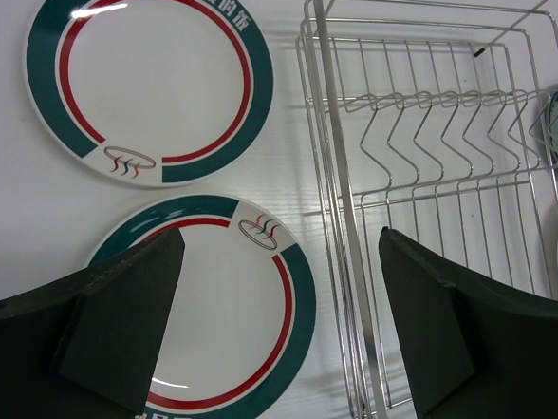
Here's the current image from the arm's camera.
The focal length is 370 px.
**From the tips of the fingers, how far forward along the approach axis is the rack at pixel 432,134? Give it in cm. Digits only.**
24.3

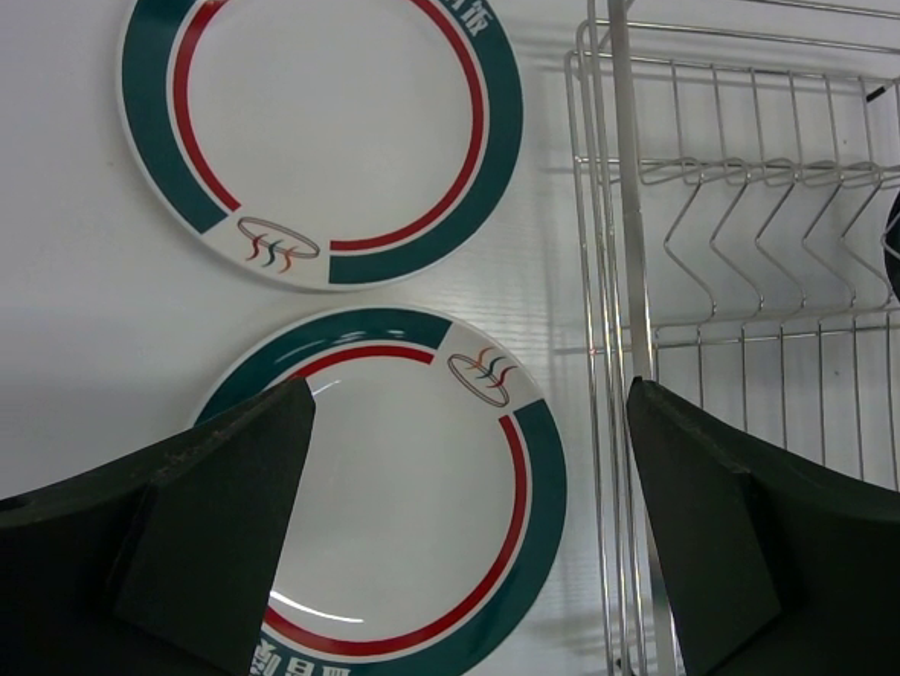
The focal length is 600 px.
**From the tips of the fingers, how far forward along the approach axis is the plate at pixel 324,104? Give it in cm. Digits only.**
20.9

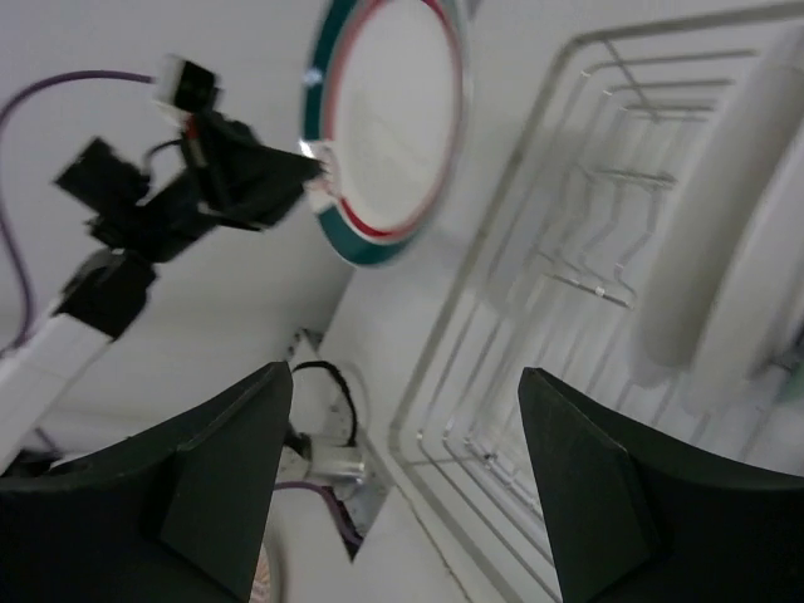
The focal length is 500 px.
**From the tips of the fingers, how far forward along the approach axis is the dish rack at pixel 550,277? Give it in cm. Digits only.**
26.5

